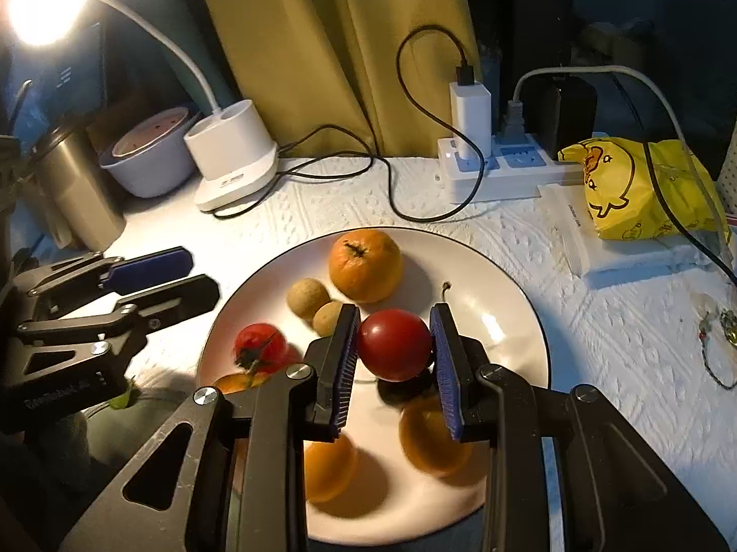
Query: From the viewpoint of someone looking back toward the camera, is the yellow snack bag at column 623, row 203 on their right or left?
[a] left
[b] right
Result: a
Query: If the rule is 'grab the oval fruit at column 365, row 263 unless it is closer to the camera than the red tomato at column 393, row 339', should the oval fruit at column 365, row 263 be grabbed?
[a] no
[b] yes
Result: b
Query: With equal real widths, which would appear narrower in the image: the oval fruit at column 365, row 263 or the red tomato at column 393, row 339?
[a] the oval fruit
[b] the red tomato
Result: a
